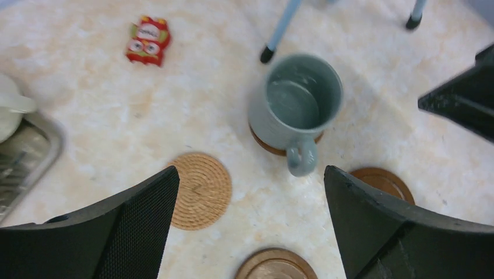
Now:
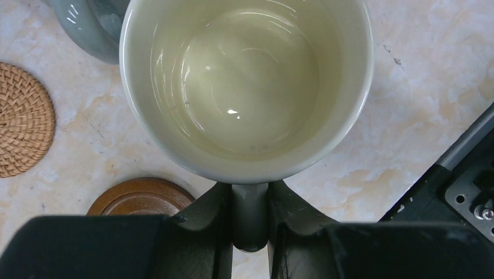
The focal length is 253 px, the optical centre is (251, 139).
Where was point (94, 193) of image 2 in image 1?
[243, 254]
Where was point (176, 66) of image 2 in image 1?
hidden
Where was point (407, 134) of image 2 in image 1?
hidden
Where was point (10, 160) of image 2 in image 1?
[195, 219]
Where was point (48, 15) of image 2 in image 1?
[242, 134]
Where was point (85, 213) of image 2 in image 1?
[233, 267]
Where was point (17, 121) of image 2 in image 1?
[209, 193]
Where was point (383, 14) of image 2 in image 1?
[434, 172]
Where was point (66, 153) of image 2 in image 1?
[231, 221]
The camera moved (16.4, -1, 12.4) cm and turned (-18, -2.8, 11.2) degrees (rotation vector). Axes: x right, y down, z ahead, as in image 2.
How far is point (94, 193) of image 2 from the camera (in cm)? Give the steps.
Same point in image 1: (243, 254)
Lens distortion: small
Without the rotation = (243, 254) rotated by (18, 2.8, -11.2) degrees = (269, 166)
Disparity in x = 269 - 94 = 175 px
Pixels from centre = 269 - 251 = 18 px
Depth = (focal length * move right - pixels from centre * move ahead) / disparity = (253 * 16.4 - 18 * 12.4) / 175 = (4149.2 - 223.2) / 175 = 3926 / 175 = 22.4 cm
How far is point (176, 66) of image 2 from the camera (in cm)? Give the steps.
Same point in image 1: hidden, so can't triangulate
Estimated depth ~ 12.0 cm
